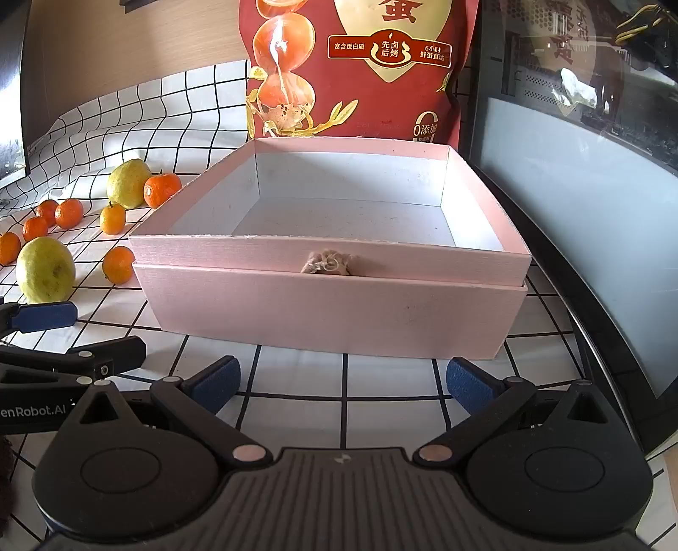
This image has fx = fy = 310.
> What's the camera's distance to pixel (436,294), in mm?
135
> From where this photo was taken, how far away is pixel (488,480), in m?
0.045
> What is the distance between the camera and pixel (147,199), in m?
0.309
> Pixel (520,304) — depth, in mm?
133
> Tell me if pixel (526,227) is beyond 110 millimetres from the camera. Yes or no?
Yes.
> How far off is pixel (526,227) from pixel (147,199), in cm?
38.6
